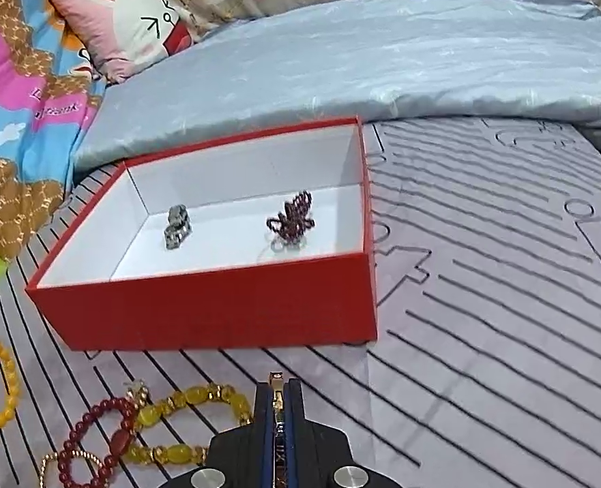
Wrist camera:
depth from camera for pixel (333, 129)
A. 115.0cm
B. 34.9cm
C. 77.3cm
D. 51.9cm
B. 34.9cm
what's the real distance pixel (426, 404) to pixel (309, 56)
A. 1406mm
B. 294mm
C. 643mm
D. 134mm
C. 643mm
